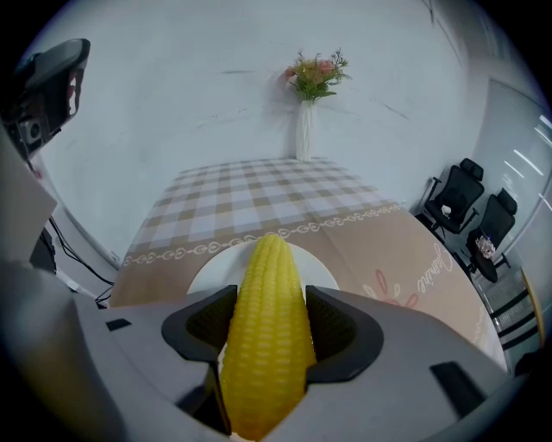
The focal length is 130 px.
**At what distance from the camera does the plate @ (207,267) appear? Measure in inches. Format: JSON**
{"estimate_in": 5.3}

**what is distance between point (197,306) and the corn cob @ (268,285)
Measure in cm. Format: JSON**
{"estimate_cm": 5.1}

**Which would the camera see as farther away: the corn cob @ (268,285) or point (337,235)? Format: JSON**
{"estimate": "point (337,235)"}

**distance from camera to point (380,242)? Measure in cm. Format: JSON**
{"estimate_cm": 18.2}

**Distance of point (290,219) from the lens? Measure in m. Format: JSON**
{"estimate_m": 0.218}

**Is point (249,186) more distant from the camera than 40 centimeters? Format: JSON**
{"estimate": false}

